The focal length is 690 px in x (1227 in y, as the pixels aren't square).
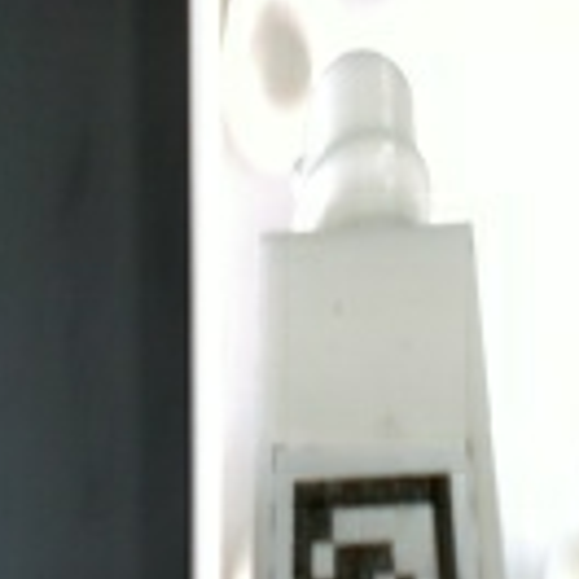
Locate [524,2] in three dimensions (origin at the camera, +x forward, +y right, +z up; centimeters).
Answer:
(23.2, 7.9, 5.5)

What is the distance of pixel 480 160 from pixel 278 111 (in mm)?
70

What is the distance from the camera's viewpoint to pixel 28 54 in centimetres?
23.5

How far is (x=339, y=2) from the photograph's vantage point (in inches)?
9.11

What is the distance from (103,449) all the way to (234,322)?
0.174ft

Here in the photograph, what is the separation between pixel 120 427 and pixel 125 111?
0.202 feet

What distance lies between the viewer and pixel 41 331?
24.2cm

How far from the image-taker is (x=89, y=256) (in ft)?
0.788

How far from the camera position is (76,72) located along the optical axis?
235 millimetres

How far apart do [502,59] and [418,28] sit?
29 mm

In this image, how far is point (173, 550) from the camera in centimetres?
25.2

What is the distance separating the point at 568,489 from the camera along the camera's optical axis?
0.826ft

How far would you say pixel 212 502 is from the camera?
0.221 metres

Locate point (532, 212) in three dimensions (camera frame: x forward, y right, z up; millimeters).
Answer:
(239, 85, 15)

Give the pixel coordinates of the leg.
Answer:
(379, 414)
